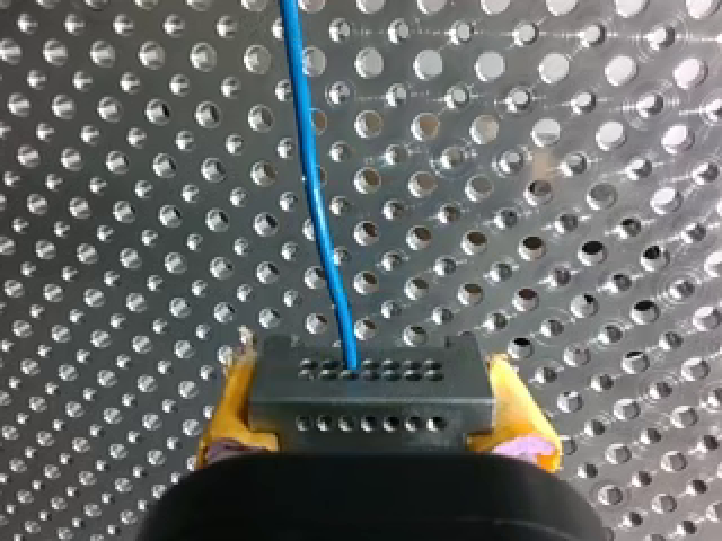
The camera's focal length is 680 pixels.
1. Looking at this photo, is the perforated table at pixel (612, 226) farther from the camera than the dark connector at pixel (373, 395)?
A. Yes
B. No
A.
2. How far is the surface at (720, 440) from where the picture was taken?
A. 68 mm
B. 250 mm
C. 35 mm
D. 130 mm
B.
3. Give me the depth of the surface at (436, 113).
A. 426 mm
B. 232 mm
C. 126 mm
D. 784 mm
B.
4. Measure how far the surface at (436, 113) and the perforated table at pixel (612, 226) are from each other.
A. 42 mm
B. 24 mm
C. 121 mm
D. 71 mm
D.
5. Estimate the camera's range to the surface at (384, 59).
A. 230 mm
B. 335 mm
A.
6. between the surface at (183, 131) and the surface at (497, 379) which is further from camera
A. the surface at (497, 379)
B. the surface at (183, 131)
B.
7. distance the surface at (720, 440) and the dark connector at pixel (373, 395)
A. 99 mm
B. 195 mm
B.
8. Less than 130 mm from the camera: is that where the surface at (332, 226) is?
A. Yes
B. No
B.
